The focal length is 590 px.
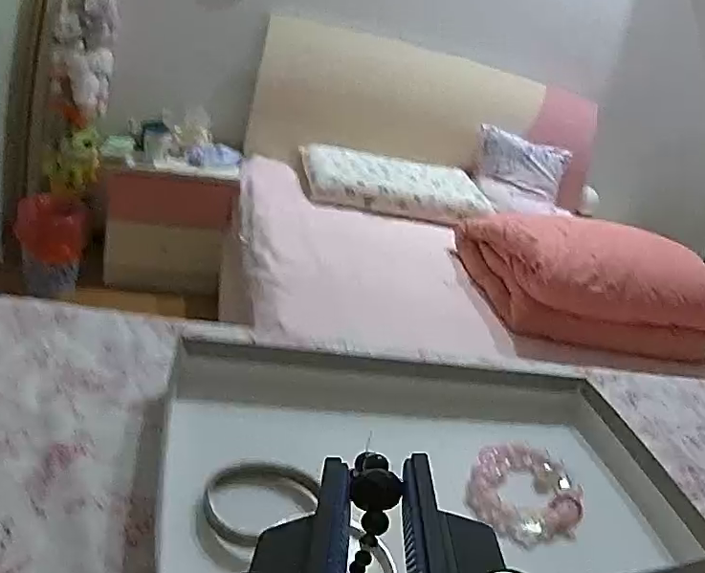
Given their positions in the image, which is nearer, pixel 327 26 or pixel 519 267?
pixel 519 267

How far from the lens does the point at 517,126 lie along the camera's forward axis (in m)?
2.401

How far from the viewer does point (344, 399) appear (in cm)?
41.3

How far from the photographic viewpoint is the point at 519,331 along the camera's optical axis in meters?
1.391

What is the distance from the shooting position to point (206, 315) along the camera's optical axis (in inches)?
78.77

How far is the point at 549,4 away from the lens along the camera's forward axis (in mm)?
2285

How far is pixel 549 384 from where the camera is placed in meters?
0.463

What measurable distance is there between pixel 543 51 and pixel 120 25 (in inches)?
69.40

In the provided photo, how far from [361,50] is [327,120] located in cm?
30.8

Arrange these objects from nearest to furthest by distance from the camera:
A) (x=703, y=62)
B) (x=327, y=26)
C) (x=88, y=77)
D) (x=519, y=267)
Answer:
1. (x=519, y=267)
2. (x=88, y=77)
3. (x=327, y=26)
4. (x=703, y=62)

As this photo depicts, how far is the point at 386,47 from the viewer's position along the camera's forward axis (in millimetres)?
2197

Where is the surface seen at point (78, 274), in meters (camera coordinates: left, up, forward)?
(0.996, 0.057, 1.992)

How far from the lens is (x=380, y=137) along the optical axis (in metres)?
2.310

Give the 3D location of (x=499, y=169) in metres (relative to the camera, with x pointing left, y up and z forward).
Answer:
(-0.600, 0.484, 2.346)

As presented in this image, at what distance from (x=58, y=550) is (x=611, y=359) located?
1399 mm

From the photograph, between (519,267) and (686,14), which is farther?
(686,14)

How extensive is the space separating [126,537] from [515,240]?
1.342 m

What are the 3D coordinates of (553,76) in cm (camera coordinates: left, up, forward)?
(-88.4, 95.3, 241.9)

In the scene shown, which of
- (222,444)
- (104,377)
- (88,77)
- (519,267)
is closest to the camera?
(222,444)

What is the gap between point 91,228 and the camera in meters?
2.059

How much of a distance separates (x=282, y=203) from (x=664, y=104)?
2036mm

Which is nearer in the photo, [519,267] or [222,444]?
[222,444]

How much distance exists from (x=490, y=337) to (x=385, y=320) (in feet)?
0.834
